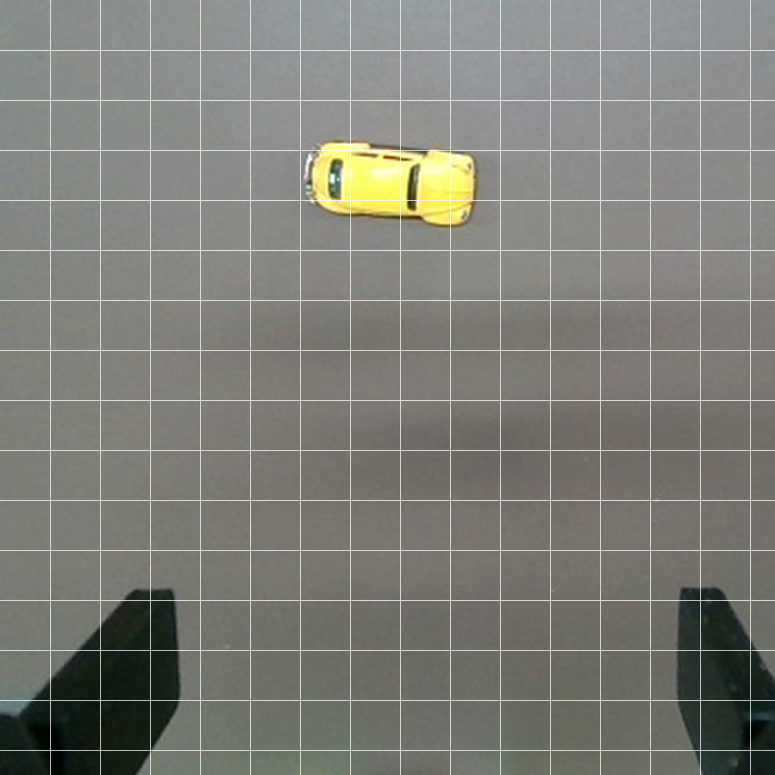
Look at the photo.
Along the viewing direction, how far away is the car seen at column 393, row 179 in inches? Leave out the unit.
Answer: 21
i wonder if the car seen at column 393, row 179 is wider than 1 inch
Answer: yes
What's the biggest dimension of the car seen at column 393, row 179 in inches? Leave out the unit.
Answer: 4
